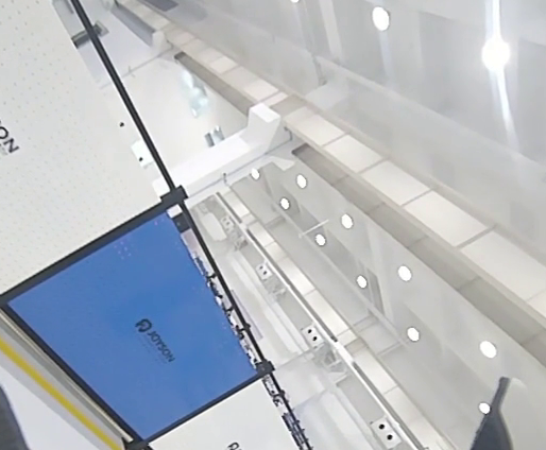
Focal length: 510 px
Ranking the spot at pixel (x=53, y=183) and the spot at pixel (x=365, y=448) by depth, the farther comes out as the spot at pixel (x=365, y=448).
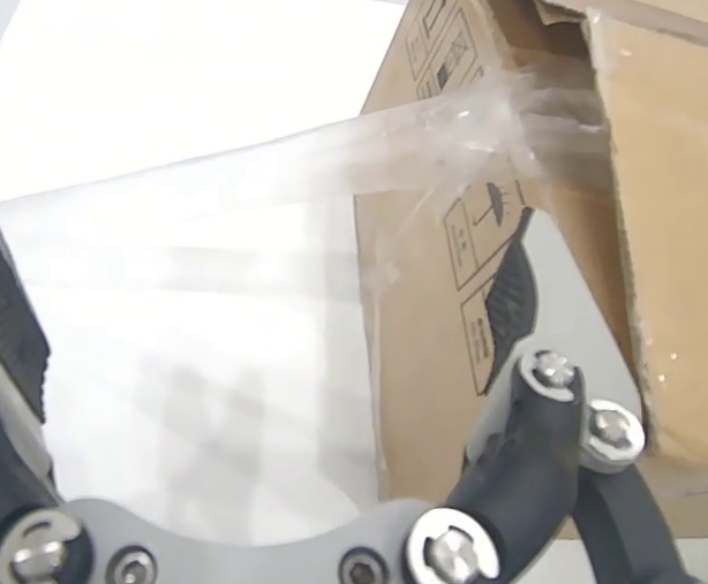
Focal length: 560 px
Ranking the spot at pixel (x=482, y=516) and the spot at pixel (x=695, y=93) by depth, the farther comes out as the spot at pixel (x=695, y=93).
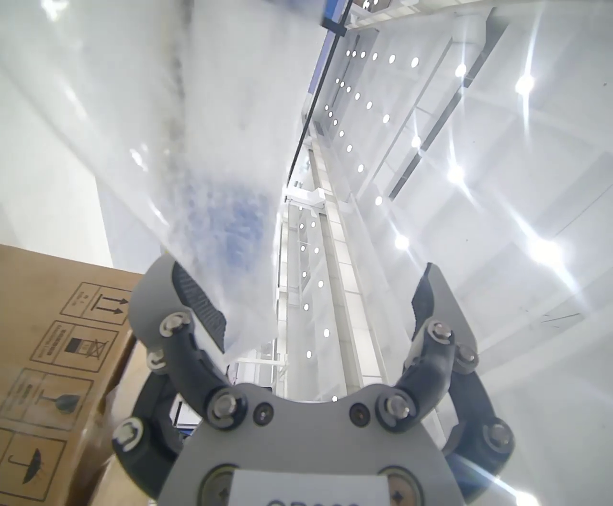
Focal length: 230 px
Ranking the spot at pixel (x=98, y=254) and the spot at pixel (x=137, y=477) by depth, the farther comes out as the spot at pixel (x=98, y=254).
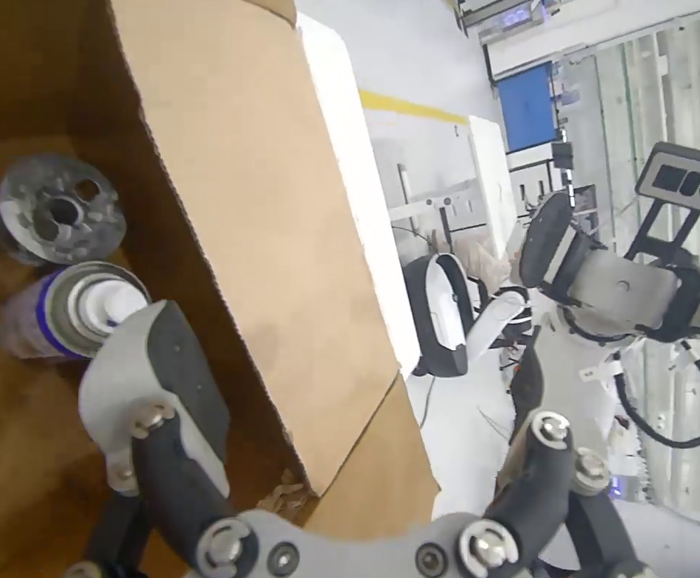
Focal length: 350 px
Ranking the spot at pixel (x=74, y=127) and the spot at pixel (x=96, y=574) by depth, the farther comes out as the spot at pixel (x=74, y=127).
